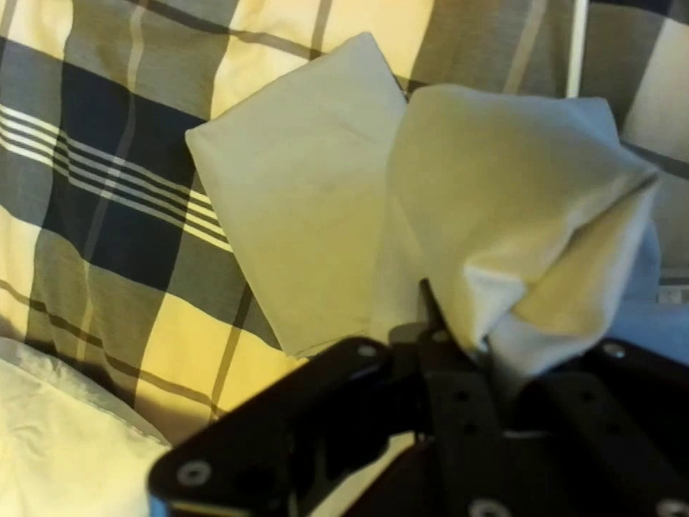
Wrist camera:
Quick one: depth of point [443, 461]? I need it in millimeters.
About 78 mm.
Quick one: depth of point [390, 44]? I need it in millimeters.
About 385 mm.
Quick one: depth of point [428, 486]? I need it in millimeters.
About 83 mm.
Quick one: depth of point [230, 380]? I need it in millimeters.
About 470 mm.
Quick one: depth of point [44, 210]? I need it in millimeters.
About 517 mm.
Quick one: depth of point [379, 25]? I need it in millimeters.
About 385 mm.
